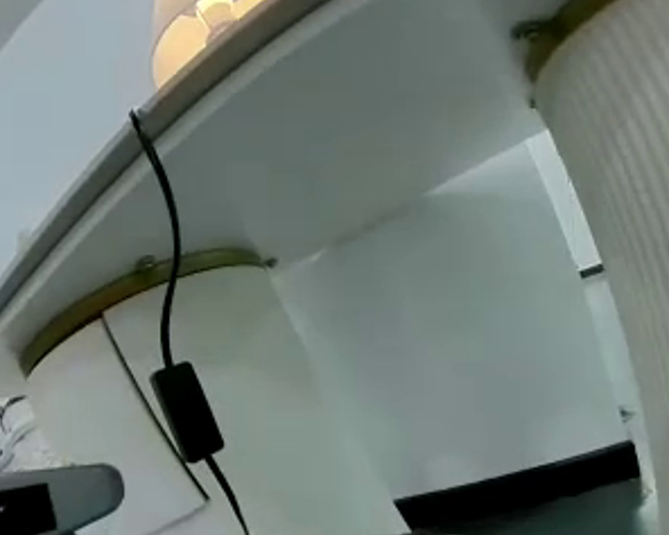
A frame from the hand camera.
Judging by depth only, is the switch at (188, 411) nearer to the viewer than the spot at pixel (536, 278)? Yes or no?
yes

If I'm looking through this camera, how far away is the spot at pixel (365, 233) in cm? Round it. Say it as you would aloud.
seventy-one centimetres

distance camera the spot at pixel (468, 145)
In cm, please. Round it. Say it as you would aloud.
forty-six centimetres

